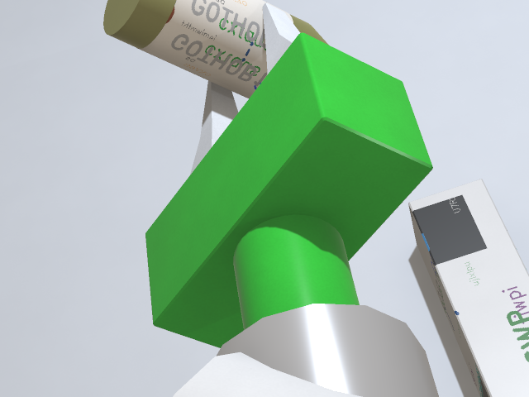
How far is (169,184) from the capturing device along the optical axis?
2.628 ft

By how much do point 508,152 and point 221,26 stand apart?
0.282 m

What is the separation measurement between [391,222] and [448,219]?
0.212 ft

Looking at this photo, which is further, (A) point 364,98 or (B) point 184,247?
(B) point 184,247

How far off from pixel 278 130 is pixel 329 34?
42.2cm

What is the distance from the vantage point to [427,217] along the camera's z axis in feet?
2.249

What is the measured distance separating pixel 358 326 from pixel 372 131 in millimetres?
82

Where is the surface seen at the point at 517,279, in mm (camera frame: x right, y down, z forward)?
(132, 43, 646)

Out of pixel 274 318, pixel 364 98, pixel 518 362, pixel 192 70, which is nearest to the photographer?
pixel 274 318

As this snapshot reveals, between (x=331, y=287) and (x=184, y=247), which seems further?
(x=184, y=247)

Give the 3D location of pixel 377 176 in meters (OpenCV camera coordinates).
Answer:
(0.041, -0.008, 0.446)

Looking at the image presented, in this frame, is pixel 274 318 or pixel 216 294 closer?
pixel 274 318

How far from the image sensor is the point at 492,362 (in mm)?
617

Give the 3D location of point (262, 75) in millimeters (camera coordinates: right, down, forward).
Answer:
(-1, -55, 550)

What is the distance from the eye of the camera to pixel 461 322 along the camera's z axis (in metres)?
0.636

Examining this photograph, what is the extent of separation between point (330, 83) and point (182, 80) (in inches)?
16.83

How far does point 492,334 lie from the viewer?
0.627m

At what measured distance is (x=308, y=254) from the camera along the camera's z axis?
1.424 feet

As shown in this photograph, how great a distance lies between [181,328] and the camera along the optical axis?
48.6 cm

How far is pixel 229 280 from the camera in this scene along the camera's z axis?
1.547ft

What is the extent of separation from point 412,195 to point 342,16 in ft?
0.580

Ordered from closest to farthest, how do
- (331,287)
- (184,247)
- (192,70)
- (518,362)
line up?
1. (331,287)
2. (184,247)
3. (192,70)
4. (518,362)

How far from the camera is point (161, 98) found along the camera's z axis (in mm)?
856
